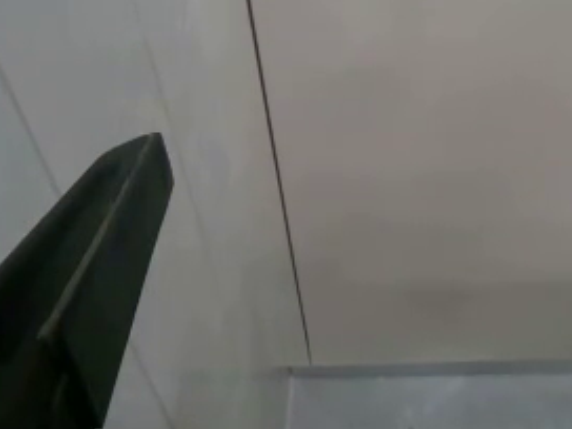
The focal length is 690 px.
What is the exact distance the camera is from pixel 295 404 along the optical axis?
2.489 ft

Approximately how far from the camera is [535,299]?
2.132 feet

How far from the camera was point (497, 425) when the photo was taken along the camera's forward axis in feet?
2.349

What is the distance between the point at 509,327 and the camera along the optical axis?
0.682 meters

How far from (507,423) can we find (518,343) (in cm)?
8.8

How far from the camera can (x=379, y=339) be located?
2.297ft

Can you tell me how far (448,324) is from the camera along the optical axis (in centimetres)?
68.7

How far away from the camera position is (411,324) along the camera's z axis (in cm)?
68.4

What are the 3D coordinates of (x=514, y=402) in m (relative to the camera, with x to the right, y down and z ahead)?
(0.248, 0.203, 0.730)

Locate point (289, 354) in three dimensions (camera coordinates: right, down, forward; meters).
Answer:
(0.006, 0.142, 0.717)

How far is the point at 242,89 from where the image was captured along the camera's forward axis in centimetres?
48.8

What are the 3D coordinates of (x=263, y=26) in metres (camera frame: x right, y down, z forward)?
(-0.013, -0.122, 0.447)

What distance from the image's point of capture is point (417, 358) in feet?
2.389
